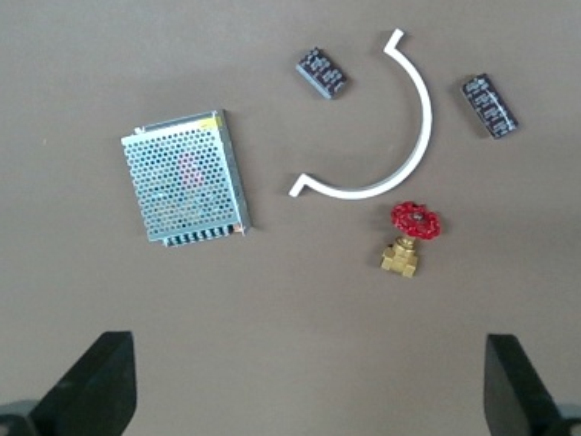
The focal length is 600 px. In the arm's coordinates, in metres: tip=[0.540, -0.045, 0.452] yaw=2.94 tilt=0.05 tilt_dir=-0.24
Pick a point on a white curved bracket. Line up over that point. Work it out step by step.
White curved bracket: at (391, 181)
Going straight down, the gripper lands at: (357, 163)
Gap right in the image ≈ 0.034 m
Gap up in the image ≈ -0.018 m
Image right, in the arm's axes = (cos(yaw), sin(yaw)) = (cos(2.94), sin(2.94)) = (-0.980, 0.200)
Image up, in the arm's axes = (-sin(yaw), cos(yaw)) = (-0.200, -0.980)
Move = gap right × image right + gap up × image up = 0.034 × (-0.980, 0.200) + (-0.018) × (-0.200, -0.980) = (-0.030, 0.024) m
New position = tip + move = (0.540, -0.045) + (-0.030, 0.024) = (0.510, -0.021) m
Length of the move = √((-0.030)² + 0.024²) = 0.038 m
Already lined up (within 0.02 m)? 0.038 ≥ 0.02, so no
